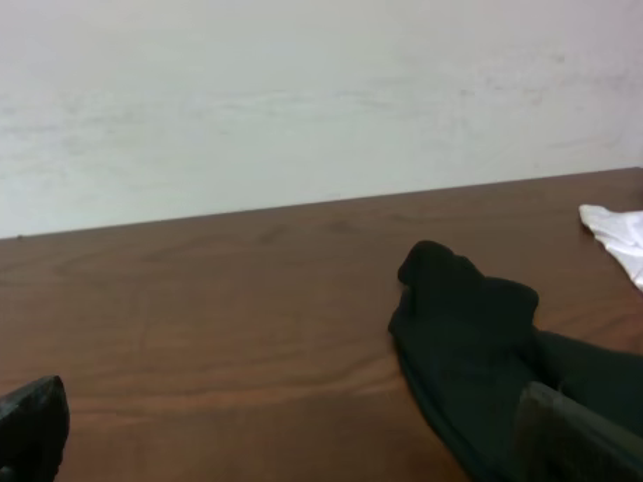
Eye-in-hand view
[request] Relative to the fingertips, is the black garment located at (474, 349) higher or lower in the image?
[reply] higher
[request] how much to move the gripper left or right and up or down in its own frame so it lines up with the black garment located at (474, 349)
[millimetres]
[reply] right 123 / down 118
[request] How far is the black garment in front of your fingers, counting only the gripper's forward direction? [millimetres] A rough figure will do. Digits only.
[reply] 182
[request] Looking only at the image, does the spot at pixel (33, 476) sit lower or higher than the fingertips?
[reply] lower
